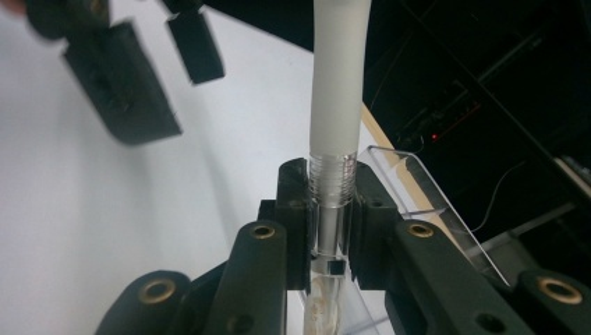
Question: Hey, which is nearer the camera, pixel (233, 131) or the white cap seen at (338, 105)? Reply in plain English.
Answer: The white cap seen at (338, 105), by the look of it.

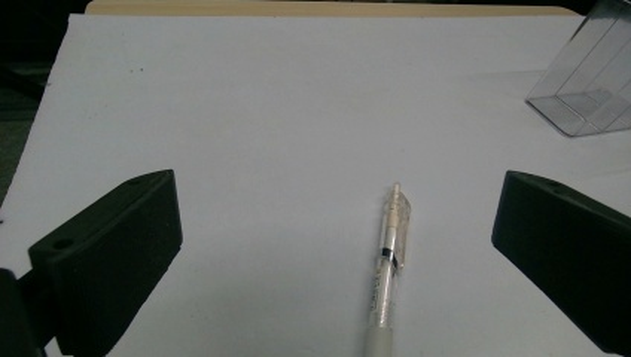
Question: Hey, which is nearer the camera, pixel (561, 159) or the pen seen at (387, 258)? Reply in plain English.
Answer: The pen seen at (387, 258), by the look of it.

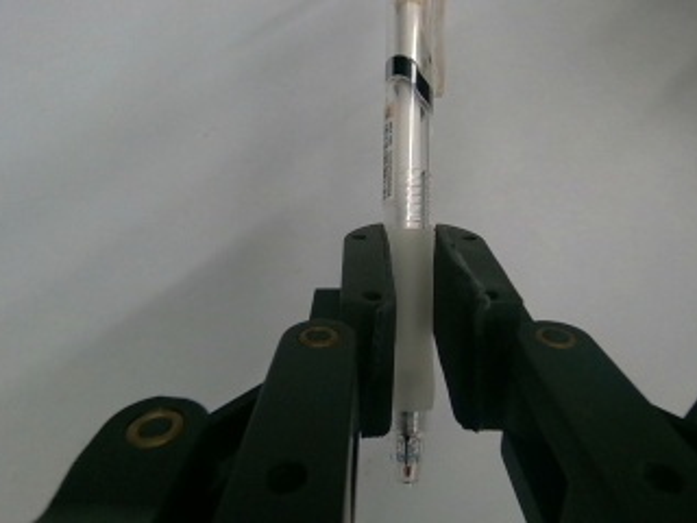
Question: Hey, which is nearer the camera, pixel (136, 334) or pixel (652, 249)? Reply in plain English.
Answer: Pixel (136, 334), by the look of it.

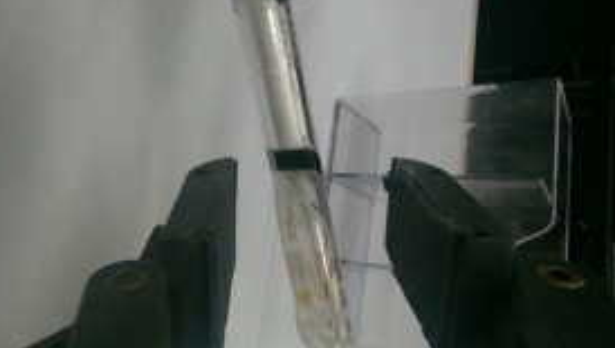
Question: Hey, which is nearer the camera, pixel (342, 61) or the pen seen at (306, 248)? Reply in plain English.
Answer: The pen seen at (306, 248), by the look of it.

